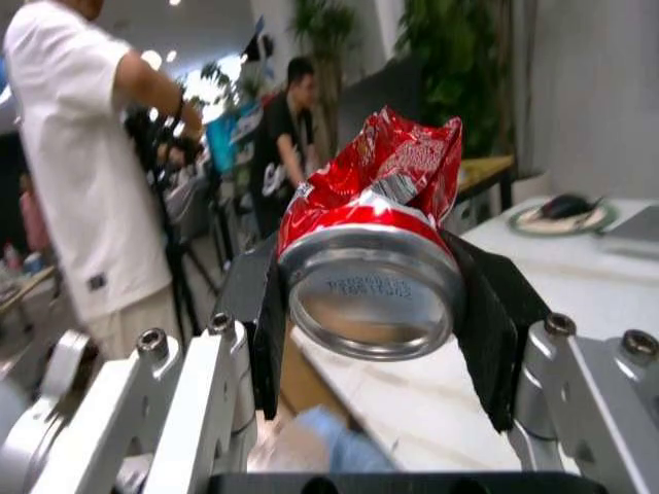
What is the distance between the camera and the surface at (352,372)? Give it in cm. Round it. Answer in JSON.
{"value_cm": 53}

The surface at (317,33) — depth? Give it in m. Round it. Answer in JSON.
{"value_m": 3.54}

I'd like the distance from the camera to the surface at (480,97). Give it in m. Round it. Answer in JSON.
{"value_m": 2.44}

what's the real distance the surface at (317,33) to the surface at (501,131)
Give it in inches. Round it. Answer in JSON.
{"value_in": 80}

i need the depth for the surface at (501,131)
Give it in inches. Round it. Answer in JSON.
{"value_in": 99}

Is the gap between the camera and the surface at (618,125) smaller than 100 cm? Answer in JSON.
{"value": false}

